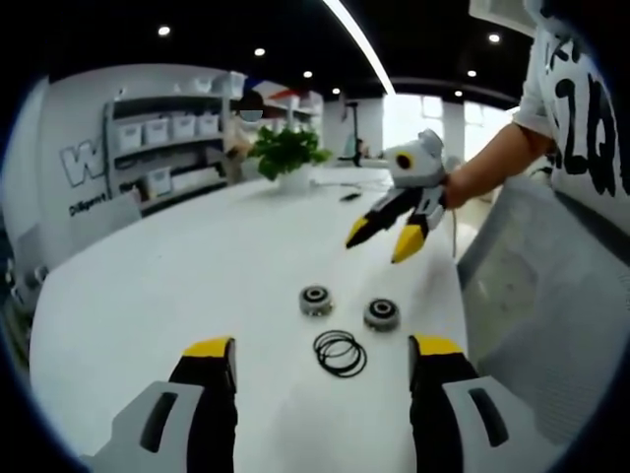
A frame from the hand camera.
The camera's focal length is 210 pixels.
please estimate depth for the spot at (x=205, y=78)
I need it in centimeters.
around 157.7 cm
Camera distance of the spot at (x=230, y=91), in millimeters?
around 1952 mm
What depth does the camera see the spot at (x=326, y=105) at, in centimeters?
around 456.7 cm
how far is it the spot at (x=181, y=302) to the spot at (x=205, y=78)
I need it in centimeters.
around 261.0 cm
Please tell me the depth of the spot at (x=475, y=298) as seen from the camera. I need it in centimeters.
around 26.3 cm
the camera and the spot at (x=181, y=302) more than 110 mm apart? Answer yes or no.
yes
